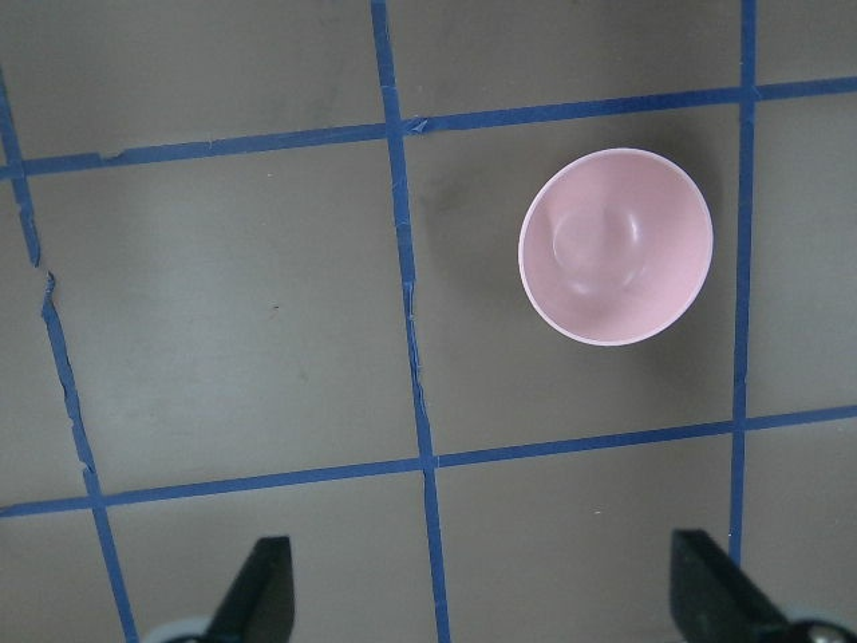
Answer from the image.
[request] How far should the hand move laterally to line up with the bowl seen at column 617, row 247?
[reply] Right by 113 mm.
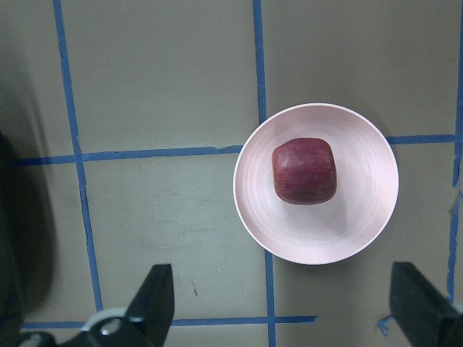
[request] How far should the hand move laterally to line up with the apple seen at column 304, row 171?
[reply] Right by 34 mm.
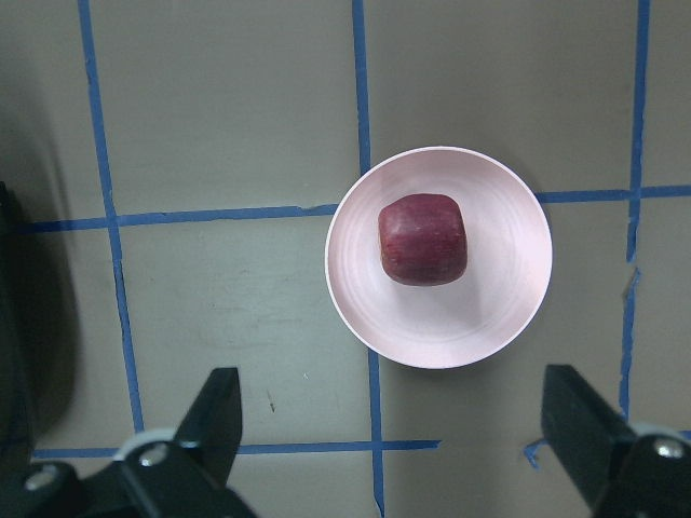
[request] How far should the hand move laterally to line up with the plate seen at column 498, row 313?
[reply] Right by 113 mm.
